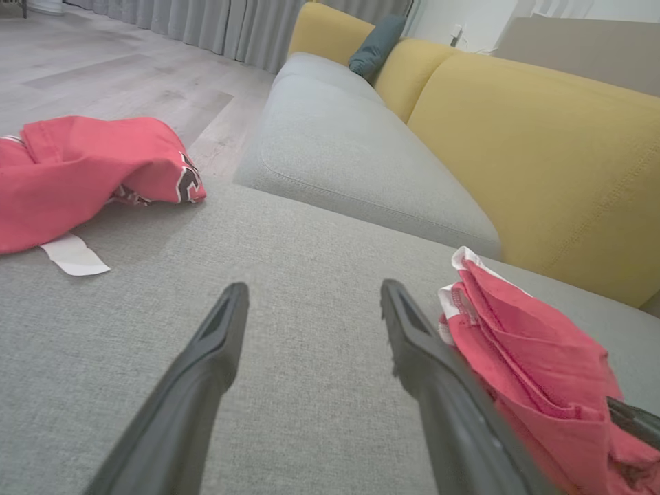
| nearer the camera, the spot at (x=245, y=98) or the spot at (x=371, y=105) | The spot at (x=371, y=105) |
| camera depth of the spot at (x=553, y=312) | 23.6 cm |
| more distant: the spot at (x=527, y=372) or the spot at (x=239, y=293) | The spot at (x=527, y=372) |
